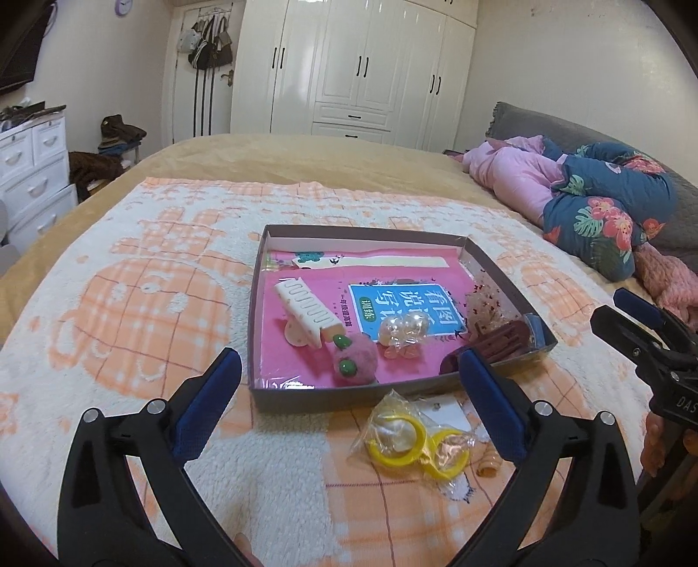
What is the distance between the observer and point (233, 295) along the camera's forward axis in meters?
0.261

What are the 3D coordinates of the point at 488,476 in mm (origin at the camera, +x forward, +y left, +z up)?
(138, -104, -148)

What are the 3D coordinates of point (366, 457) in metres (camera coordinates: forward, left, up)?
(0.151, -0.012, -0.121)

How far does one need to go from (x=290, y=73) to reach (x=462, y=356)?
2677mm

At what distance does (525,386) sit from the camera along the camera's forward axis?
0.696 feet

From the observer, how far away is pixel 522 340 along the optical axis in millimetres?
229

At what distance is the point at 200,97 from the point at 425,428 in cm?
337.0

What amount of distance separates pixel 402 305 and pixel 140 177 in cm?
77.0

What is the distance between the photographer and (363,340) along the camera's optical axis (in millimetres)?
202

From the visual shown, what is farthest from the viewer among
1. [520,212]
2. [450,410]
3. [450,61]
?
[450,61]

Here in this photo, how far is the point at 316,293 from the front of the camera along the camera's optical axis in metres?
0.284

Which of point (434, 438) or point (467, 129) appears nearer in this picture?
point (434, 438)

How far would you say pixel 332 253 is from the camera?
13.97 inches

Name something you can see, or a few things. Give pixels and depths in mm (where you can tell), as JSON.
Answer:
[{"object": "pink booklet", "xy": [393, 305], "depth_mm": 285}, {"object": "clear bag", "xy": [412, 438]}, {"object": "shallow cardboard box", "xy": [489, 266], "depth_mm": 345}, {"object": "orange-and-white blanket", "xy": [144, 314], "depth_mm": 209}]

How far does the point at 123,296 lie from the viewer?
219mm

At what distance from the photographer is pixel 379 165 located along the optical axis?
37.15 inches

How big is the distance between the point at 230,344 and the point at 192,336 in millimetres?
37

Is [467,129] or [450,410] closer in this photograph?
[450,410]
